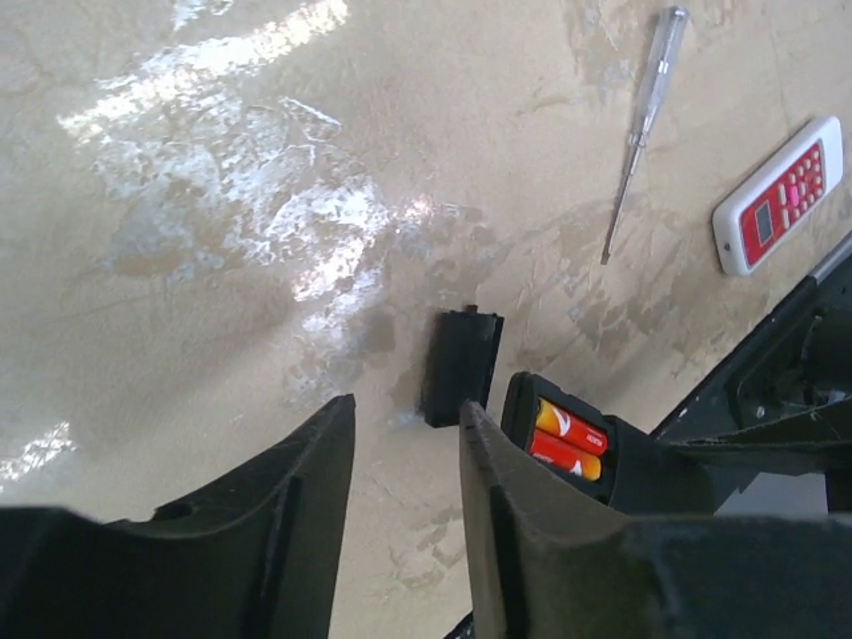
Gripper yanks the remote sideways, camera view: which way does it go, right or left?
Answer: Left
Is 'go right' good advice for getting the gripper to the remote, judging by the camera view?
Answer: Yes
